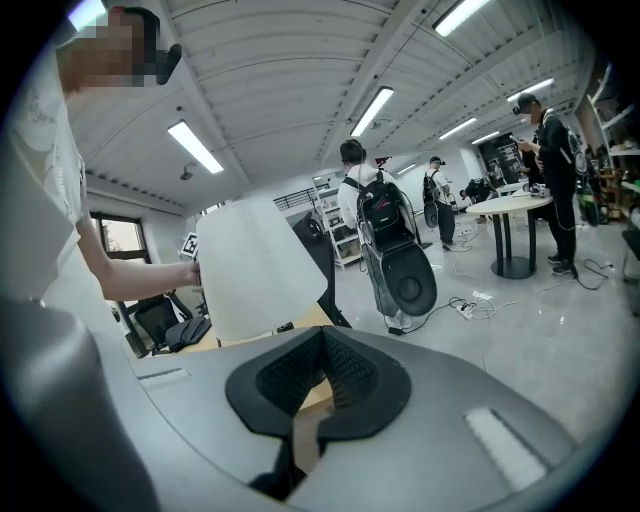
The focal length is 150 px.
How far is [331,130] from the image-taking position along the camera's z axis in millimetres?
2485

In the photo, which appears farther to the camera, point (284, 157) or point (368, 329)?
point (284, 157)

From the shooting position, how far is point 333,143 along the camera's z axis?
278.6cm

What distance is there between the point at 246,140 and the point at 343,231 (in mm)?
2652

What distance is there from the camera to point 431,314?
1.176 metres

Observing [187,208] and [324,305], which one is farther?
[187,208]

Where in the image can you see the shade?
(257, 268)

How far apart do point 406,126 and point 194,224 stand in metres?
6.157

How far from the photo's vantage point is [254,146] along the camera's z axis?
89.14 inches

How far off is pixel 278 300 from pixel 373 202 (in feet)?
2.904

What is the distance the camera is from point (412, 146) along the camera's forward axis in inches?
154.41

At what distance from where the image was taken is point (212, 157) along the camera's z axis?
5.209 feet

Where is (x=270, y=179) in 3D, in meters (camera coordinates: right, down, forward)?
(-1.311, -1.805, 3.412)

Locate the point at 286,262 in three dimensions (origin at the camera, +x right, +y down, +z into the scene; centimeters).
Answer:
(-4.8, 1.2, 19.0)

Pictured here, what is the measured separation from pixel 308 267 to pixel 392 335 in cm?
137.1

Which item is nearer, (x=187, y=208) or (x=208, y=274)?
(x=208, y=274)

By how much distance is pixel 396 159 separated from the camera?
166.07 inches

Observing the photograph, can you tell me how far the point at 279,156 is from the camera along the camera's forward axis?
2924 mm
